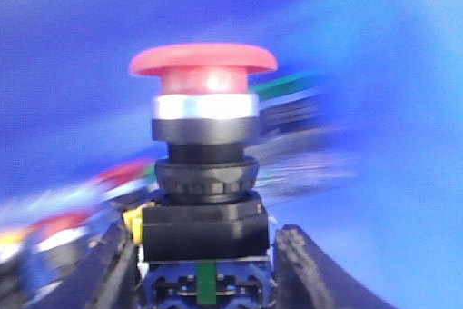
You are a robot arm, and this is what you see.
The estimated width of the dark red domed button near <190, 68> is 1.2 centimeters.
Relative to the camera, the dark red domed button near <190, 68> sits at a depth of 10.8 centimeters.
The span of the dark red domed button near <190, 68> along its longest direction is 3.7 centimeters.
